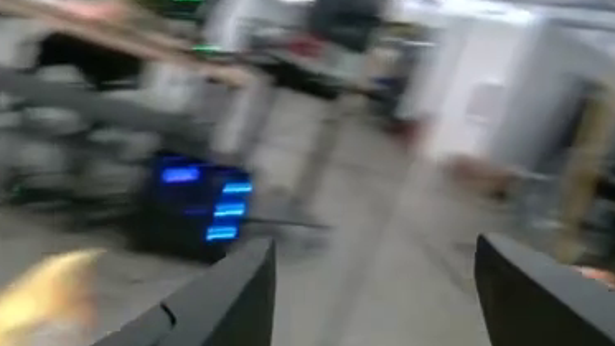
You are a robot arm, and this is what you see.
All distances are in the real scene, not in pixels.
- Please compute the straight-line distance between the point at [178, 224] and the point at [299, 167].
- 191 cm.
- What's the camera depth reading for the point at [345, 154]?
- 541 cm.
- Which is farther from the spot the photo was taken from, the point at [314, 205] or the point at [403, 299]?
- The point at [314, 205].
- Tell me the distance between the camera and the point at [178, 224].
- 237 cm.
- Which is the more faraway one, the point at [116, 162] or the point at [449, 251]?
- The point at [449, 251].
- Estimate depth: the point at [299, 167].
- 419 cm.
